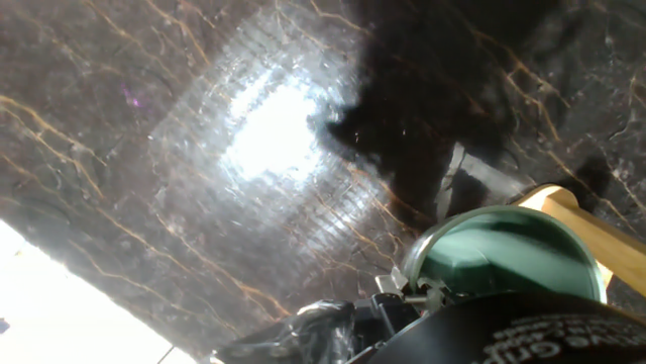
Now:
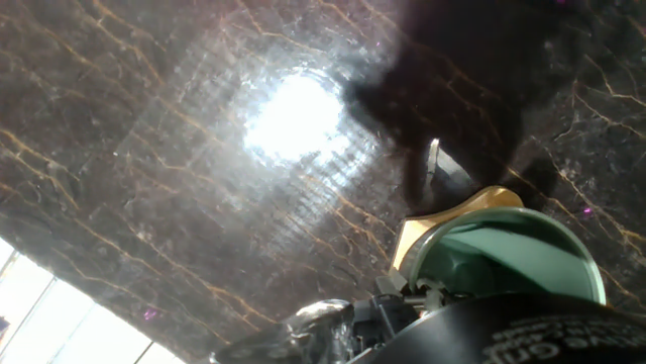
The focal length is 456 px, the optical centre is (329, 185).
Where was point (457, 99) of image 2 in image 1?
[517, 92]
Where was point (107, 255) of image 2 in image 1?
[131, 249]
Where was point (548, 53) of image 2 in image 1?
[608, 48]
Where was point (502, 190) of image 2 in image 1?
[558, 189]
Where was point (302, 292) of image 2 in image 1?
[340, 293]
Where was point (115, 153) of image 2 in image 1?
[150, 136]
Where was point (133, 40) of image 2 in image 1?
[179, 14]
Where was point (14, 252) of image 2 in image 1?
[24, 244]
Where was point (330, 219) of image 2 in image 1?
[376, 216]
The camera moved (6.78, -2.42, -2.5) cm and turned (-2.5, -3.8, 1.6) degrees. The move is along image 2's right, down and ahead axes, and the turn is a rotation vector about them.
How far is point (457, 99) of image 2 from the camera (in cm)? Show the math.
In image 1: (517, 92)
Lens distortion: small
With the camera's turn undone = (517, 92) rotated by (2.5, 3.8, -1.6) degrees = (553, 62)
Disparity in x = 553 − 457 = 96 px
Pixels from centre = 553 − 329 = 224 px
Depth = (focal length × move right − pixels from centre × move ahead) ÷ disparity = (456 × 6.78 − 224 × (-2.5)) ÷ 96 = (3091.68 − (-560)) ÷ 96 = 3651.68 ÷ 96 = 38.0 cm
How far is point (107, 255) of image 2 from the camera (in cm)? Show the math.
In image 1: (131, 249)
Lens distortion: small
With the camera's turn undone = (131, 249) rotated by (2.5, 3.8, -1.6) degrees = (168, 232)
Disparity in x = 168 − 107 = 61 px
Pixels from centre = 168 − 329 = -161 px
Depth = (focal length × move right − pixels from centre × move ahead) ÷ disparity = (456 × 6.78 − (-161) × (-2.5)) ÷ 61 = (3091.68 − 402.5) ÷ 61 = 2689.18 ÷ 61 = 44.1 cm
